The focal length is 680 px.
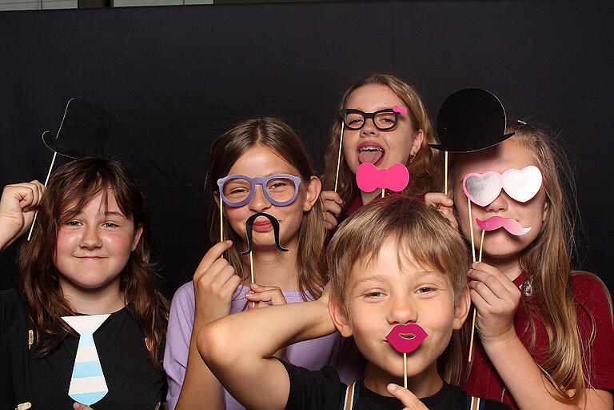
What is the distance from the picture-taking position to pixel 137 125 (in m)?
2.70

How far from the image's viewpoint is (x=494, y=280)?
1.51m

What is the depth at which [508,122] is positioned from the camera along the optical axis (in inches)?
73.7

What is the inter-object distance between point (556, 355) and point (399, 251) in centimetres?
54

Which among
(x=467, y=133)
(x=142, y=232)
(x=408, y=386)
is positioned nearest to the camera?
(x=408, y=386)

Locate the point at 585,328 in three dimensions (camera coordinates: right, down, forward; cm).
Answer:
(68, 30, 166)

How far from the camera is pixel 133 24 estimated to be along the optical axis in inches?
104

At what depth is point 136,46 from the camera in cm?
267

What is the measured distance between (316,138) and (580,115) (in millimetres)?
1020

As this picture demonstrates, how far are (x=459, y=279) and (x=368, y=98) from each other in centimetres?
98

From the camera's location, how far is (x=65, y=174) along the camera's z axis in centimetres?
194

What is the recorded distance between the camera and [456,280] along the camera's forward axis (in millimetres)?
1392

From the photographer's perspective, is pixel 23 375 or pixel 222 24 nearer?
pixel 23 375

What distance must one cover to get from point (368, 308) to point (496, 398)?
1.65ft

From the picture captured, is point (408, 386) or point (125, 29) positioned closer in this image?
point (408, 386)

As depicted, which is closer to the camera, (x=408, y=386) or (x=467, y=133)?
(x=408, y=386)

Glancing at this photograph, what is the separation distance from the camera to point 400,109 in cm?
218

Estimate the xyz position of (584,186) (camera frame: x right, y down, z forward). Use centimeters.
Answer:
(107, -7, 262)

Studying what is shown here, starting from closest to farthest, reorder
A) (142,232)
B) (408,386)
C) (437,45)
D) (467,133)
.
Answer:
(408,386) → (467,133) → (142,232) → (437,45)

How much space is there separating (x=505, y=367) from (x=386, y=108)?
973 mm

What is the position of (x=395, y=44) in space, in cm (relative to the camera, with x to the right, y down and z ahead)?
(34, -62, 262)

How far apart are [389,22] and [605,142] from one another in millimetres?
947

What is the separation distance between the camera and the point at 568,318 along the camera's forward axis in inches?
64.1
